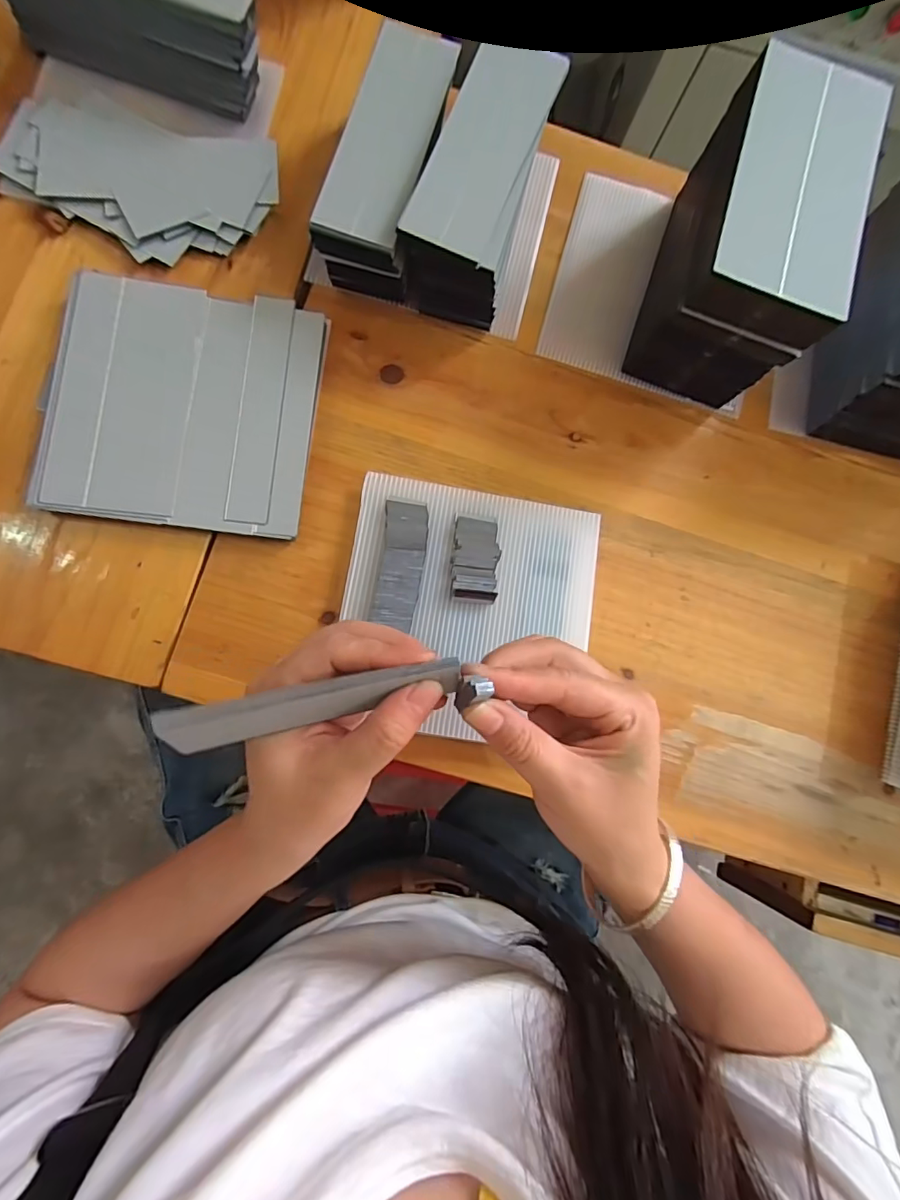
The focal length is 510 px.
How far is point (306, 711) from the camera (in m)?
0.199
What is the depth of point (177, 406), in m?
0.326
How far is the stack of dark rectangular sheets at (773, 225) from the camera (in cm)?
33.8
